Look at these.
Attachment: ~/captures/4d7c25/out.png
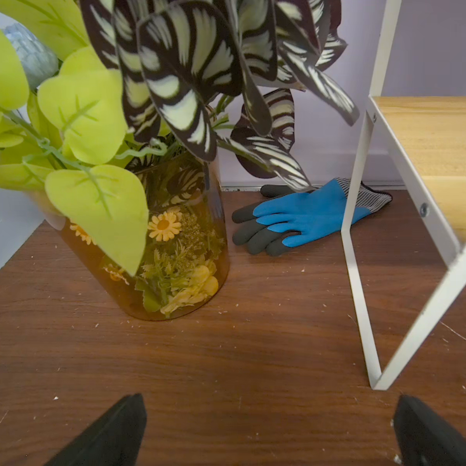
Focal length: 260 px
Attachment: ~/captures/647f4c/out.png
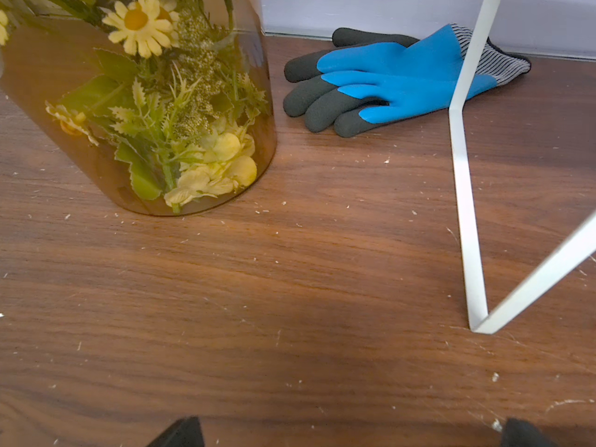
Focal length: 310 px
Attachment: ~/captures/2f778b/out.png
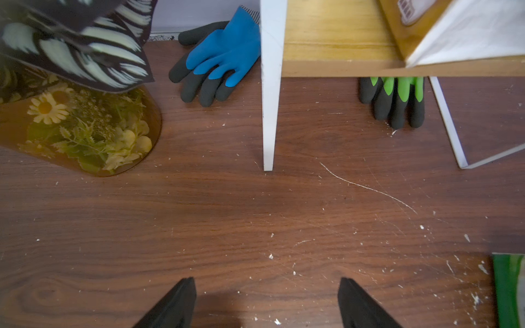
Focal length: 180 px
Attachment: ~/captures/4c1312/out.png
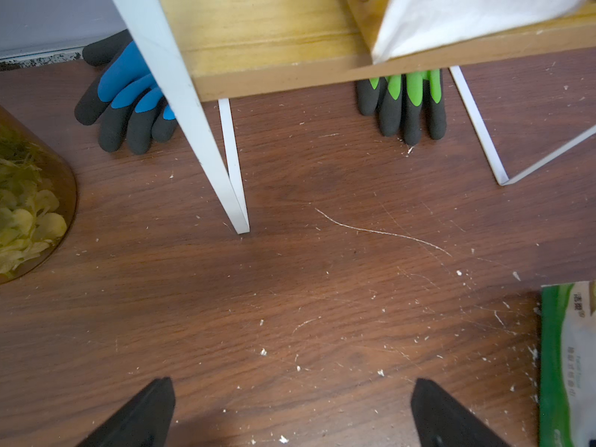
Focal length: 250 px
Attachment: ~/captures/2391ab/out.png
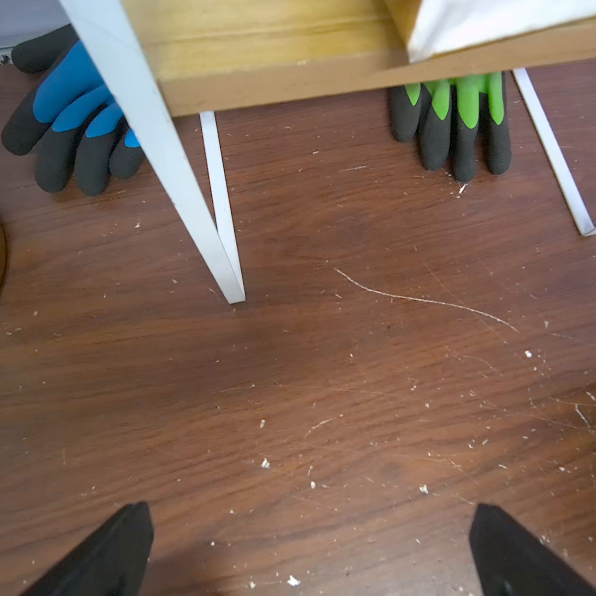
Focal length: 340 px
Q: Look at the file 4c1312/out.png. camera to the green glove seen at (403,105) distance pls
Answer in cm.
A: 28cm
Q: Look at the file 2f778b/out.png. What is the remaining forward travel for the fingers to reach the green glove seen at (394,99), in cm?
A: 24cm
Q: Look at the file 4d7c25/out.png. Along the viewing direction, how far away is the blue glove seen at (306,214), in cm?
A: 36cm
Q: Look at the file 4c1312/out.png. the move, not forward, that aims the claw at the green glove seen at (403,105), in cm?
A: right: 13cm and up: 9cm
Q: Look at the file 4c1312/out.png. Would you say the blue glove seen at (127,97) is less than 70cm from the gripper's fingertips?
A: yes
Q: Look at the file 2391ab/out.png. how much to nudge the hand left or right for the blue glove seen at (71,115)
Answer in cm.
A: left: 17cm
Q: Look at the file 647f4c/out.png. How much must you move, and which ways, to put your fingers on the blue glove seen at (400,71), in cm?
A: right: 5cm, up: 9cm and forward: 26cm
